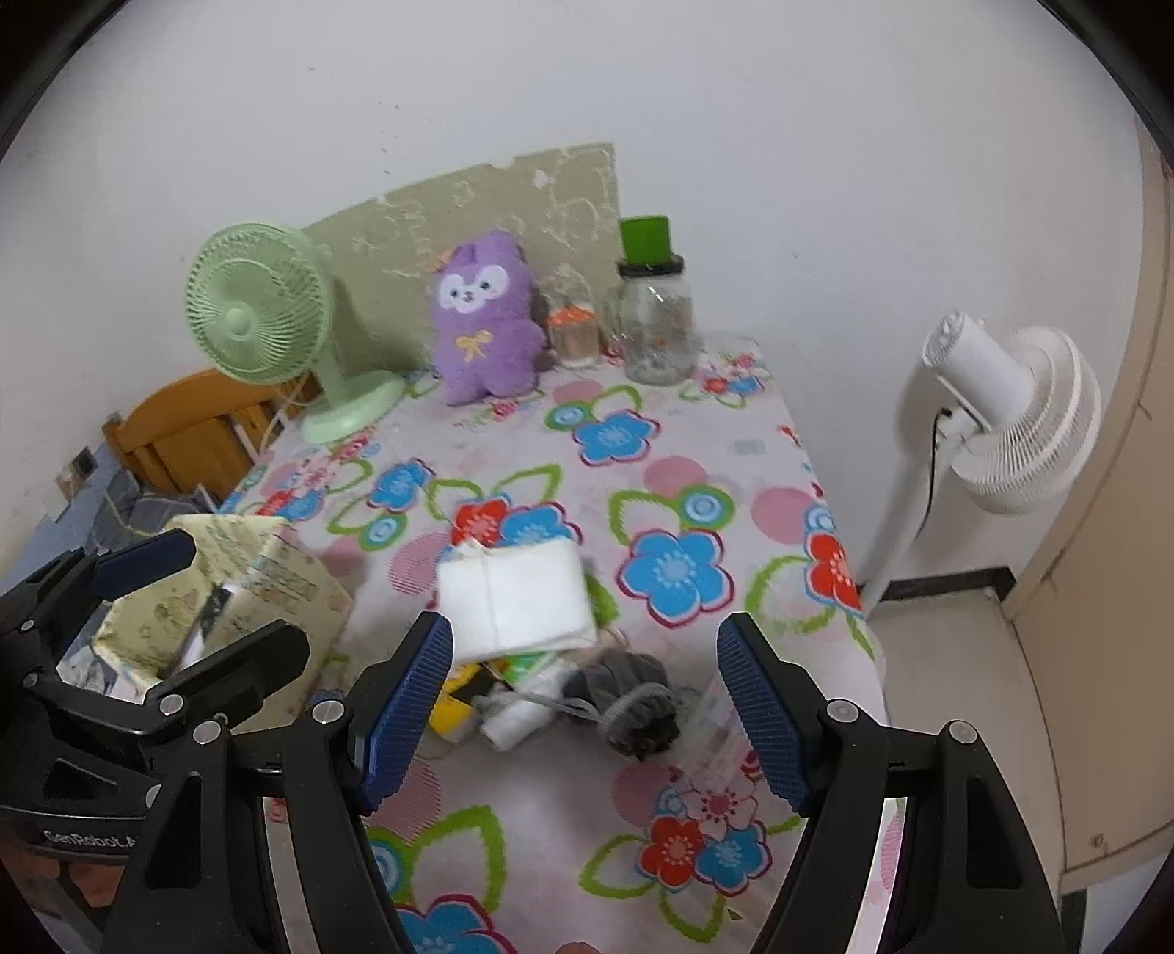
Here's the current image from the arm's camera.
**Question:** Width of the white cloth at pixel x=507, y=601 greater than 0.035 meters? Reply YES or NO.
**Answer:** YES.

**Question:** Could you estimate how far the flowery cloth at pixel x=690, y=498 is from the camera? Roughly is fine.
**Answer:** Along the camera's viewing axis, the flowery cloth at pixel x=690, y=498 is 0.35 meters out.

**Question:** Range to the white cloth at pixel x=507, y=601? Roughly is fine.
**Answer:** The estimated depth of the white cloth at pixel x=507, y=601 from the camera is 0.25 meters.

